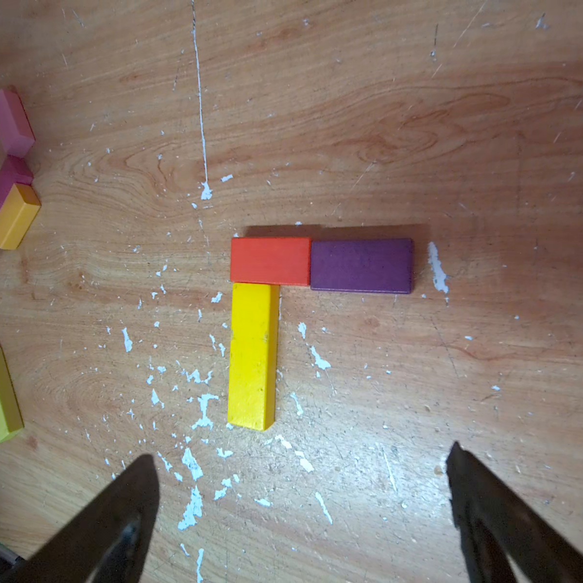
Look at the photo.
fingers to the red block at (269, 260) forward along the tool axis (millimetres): 136
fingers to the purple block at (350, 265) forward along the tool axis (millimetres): 114
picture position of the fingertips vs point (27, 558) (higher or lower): higher
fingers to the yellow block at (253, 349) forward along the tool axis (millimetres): 115
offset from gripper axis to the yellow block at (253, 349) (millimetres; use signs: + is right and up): (-35, -45)
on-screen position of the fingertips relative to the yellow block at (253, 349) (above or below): below
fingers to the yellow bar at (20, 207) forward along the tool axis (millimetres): 262
